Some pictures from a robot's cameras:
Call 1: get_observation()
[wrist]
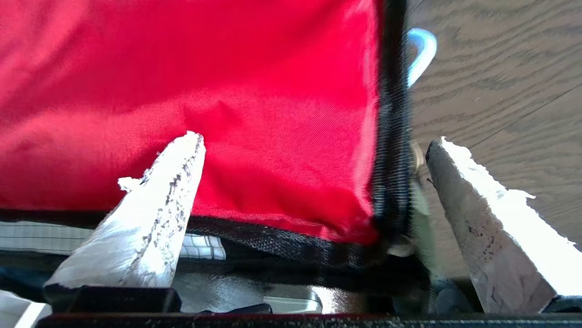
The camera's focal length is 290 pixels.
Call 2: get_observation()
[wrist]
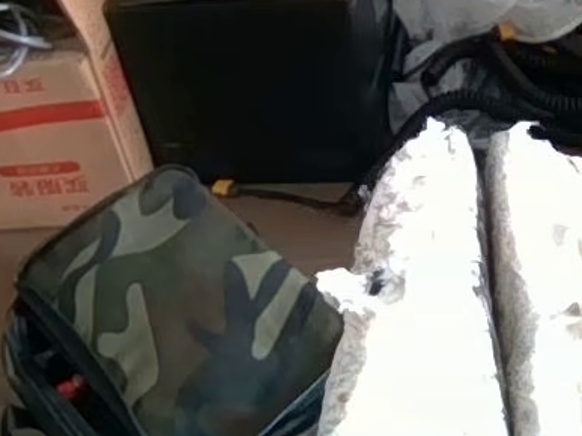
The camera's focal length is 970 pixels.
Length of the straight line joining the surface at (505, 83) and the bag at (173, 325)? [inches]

21.5 inches

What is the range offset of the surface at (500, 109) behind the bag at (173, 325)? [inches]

11.6 inches

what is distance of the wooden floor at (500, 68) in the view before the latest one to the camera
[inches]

7.8 inches

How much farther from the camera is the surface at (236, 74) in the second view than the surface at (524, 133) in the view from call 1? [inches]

31.6 inches

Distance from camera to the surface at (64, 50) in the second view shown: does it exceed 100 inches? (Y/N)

N

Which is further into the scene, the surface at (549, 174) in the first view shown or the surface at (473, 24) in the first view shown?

the surface at (549, 174) in the first view shown

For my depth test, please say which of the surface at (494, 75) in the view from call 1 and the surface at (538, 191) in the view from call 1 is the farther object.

the surface at (538, 191) in the view from call 1

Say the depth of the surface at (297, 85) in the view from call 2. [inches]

40.8 inches

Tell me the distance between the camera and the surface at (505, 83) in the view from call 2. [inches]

44.5 inches

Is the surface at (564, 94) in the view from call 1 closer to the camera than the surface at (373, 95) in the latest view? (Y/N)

Y

